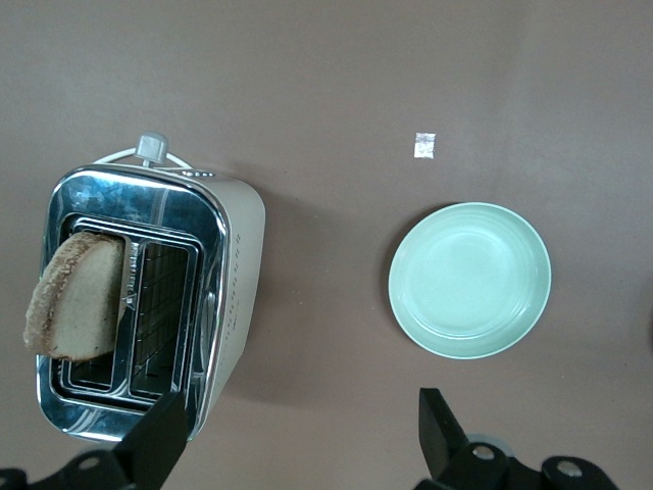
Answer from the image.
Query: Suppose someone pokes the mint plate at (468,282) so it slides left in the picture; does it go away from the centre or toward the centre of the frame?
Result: toward the centre
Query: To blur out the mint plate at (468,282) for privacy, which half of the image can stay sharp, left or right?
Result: left
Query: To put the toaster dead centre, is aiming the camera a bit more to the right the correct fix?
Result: no
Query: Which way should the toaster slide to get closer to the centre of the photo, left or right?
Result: right
